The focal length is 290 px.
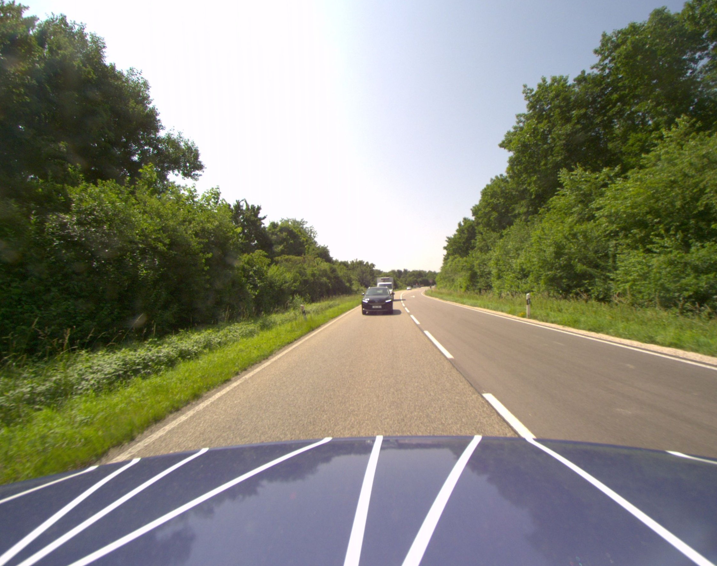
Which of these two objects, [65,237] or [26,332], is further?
[65,237]

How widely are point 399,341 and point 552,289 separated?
13.0 metres

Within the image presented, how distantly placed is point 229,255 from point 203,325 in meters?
3.62

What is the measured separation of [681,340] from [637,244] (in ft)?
27.5

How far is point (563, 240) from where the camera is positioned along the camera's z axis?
588 inches

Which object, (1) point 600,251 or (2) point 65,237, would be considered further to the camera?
(1) point 600,251

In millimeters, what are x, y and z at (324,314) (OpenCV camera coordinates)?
(-2045, 1980, 18190)

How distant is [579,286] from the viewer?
15.3 meters

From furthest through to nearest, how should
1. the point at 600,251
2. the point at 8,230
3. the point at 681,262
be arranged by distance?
the point at 600,251, the point at 681,262, the point at 8,230

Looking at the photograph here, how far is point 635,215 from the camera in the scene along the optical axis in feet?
36.9

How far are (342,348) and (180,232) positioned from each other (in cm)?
823

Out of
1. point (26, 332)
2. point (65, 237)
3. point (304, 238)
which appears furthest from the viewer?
point (304, 238)

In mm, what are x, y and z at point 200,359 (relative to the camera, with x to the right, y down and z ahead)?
(-4019, 1987, 7755)

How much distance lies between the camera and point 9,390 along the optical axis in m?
4.49

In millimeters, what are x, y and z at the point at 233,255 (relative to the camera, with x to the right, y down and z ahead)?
(-6289, -1351, 15379)

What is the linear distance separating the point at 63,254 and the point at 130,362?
13.4 feet

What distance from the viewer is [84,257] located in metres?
8.95

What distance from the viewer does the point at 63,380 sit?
535 centimetres

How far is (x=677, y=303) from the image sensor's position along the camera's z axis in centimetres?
882

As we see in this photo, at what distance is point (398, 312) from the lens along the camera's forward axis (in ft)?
62.5

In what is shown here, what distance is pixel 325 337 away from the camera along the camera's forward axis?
10387 millimetres

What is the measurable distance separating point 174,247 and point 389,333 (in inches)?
337

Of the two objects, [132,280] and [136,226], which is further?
[136,226]
